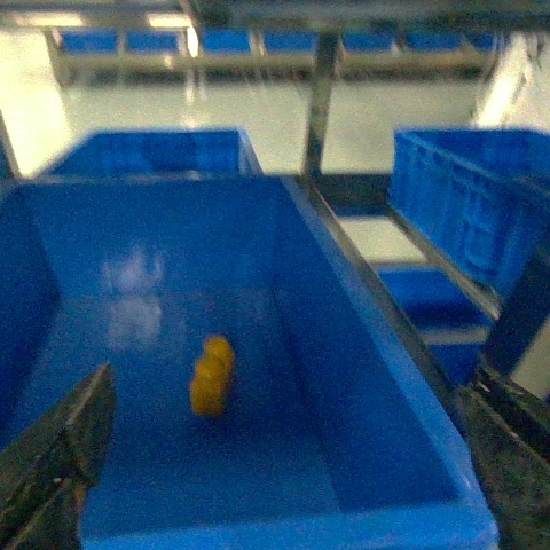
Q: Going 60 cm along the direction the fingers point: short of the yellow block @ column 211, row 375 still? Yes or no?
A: no
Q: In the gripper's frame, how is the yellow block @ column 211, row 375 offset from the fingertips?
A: Move the gripper 38 mm left, 226 mm down and 262 mm forward.
